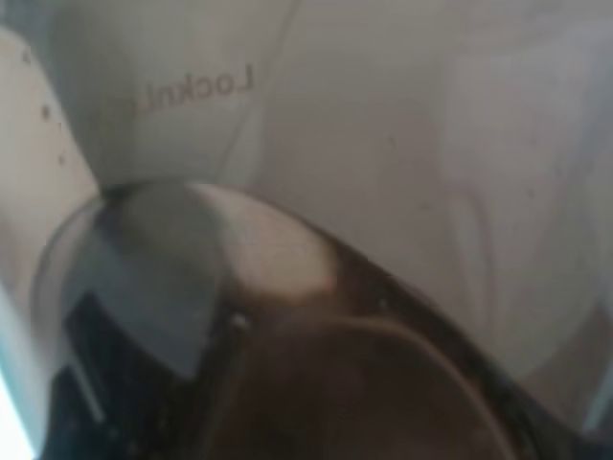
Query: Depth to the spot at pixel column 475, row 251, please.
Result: 340 millimeters
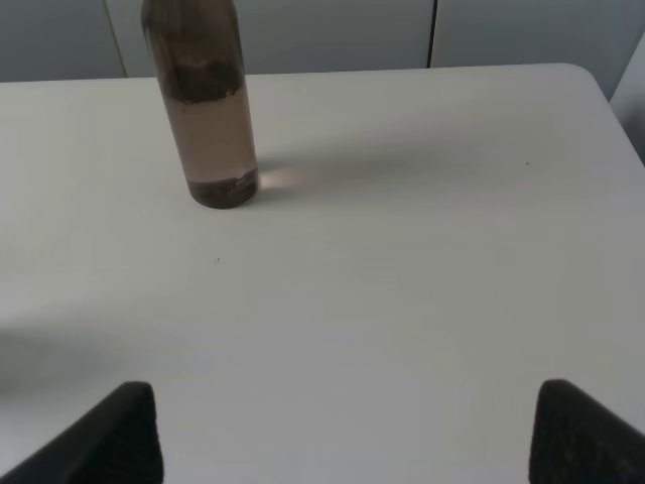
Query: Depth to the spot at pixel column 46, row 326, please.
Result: 459 millimeters
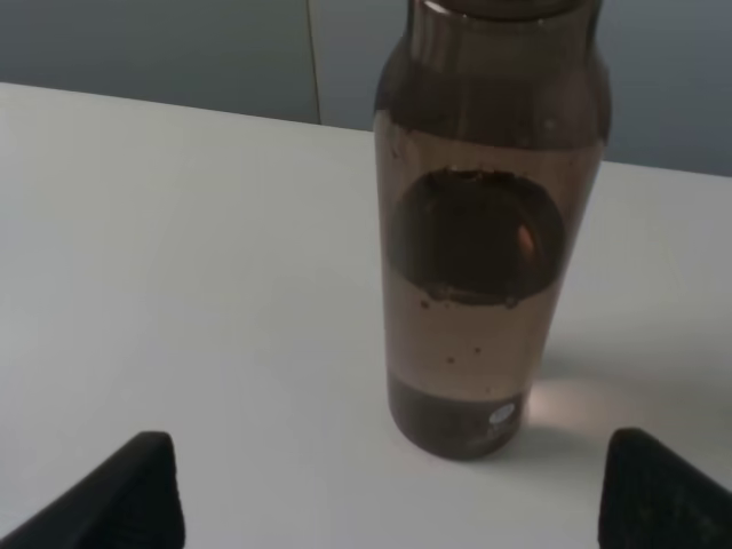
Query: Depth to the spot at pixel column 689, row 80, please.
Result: 550 millimeters
